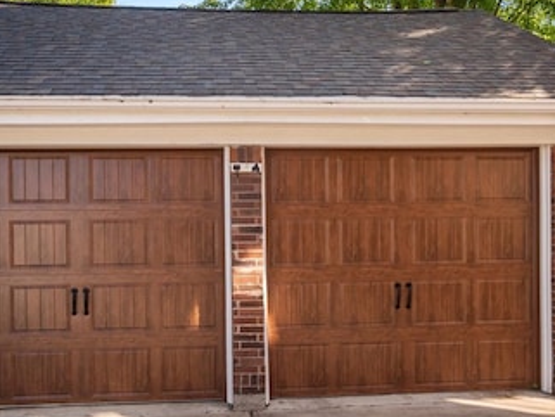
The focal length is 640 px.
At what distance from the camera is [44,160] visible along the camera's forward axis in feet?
17.9

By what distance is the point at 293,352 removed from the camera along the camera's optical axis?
18.8 feet

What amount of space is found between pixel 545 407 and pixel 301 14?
17.2 feet

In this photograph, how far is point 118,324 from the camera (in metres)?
5.51

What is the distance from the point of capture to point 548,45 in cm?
686

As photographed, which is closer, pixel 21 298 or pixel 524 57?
pixel 21 298

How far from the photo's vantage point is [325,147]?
5.77 m

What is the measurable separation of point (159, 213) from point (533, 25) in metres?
12.0

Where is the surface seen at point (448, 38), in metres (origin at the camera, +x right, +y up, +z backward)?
(1.85, 1.84, -7.16)

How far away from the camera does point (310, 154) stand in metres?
5.78

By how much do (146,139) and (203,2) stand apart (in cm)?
1062

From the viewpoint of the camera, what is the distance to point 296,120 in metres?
5.32

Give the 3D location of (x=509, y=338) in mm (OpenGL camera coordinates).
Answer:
(2138, -1207, -5987)

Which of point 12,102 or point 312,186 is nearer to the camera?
point 12,102

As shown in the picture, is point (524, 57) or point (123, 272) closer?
point (123, 272)

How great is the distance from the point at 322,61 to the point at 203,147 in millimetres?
1523

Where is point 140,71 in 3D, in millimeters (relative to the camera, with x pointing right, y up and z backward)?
(-1207, 1196, -5629)

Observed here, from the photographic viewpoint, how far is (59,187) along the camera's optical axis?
5465mm

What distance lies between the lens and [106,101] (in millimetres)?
4997

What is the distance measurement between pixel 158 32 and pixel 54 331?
11.0 ft

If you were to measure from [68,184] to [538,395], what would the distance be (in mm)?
4601
